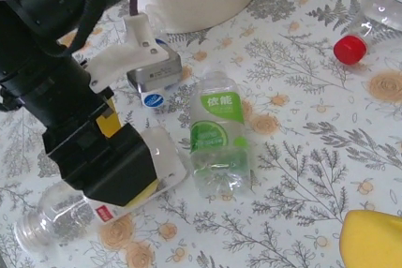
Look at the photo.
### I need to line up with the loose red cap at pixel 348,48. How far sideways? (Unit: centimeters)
Right by 21.8 centimeters.

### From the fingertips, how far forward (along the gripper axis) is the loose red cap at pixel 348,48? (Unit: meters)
0.319 meters.

